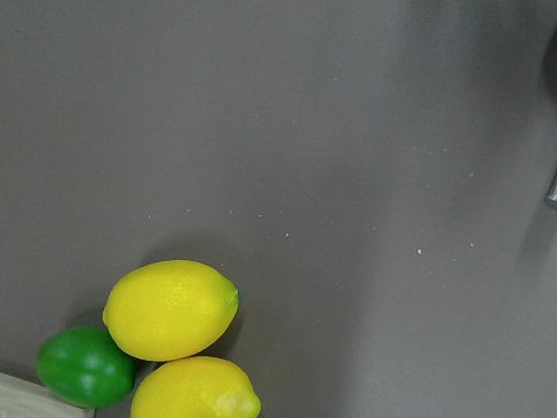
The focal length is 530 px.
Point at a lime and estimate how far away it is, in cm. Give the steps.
Location: (86, 365)
Endpoints: (54, 336), (116, 402)
Apparent size = sqrt((116 - 54)^2 + (402 - 336)^2) = 91 px
Physical size: about 6.2 cm
Depth = focal length * physical size / apparent size = 530 * 6.2 / 91 = 36.1 cm
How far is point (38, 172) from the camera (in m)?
0.41
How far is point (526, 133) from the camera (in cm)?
37.3
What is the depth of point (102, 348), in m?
0.36
